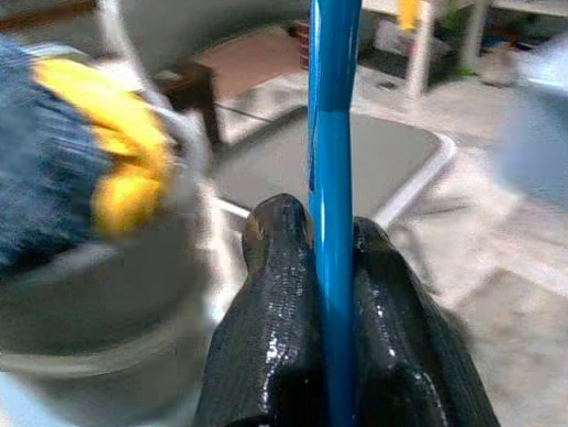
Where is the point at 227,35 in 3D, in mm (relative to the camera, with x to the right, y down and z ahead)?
(-96, -302, 767)

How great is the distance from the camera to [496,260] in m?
1.125

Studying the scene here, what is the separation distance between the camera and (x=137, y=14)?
0.636 m

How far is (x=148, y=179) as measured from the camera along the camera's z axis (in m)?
0.370

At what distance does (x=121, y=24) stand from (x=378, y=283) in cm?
66.0

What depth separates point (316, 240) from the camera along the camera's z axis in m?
0.073

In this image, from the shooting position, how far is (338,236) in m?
0.071

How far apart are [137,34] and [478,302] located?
890 mm

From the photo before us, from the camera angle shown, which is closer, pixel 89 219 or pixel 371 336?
pixel 371 336

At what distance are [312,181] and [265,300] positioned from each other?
0.027 metres

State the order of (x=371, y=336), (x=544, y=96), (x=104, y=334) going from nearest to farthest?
(x=371, y=336)
(x=544, y=96)
(x=104, y=334)

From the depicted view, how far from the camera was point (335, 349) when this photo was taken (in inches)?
2.58

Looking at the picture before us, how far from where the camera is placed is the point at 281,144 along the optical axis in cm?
84.5

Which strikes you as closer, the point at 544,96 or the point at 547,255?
the point at 544,96

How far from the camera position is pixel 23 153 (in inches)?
12.53

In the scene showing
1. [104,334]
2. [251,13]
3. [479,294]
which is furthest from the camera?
[479,294]

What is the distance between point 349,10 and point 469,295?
1.079 metres

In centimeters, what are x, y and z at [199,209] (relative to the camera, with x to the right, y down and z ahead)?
(-8.4, -0.3, 44.0)

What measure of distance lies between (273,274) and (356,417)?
0.024m

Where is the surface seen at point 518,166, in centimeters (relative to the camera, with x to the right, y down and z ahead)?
(9.8, -2.0, 18.8)

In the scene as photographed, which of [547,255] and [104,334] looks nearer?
[104,334]

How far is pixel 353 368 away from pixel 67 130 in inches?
13.63

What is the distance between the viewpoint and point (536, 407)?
32.82 inches
